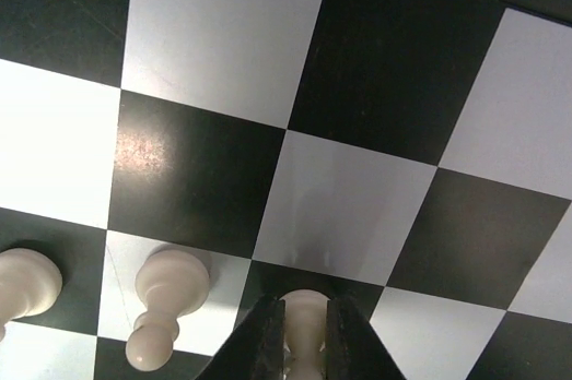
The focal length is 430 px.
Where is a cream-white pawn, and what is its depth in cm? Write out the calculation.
Location: (171, 278)
Edges: (127, 357), (191, 254)
Apparent span = √((191 − 127)² + (357 − 254)²) = 121 px
Actual span ≈ 2.4 cm
Distance = focal length × actual span ÷ apparent span = 430 × 2.4 ÷ 121 = 8.5 cm
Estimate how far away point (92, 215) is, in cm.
9.0
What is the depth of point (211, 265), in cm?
9.6
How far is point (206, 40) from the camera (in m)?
0.08
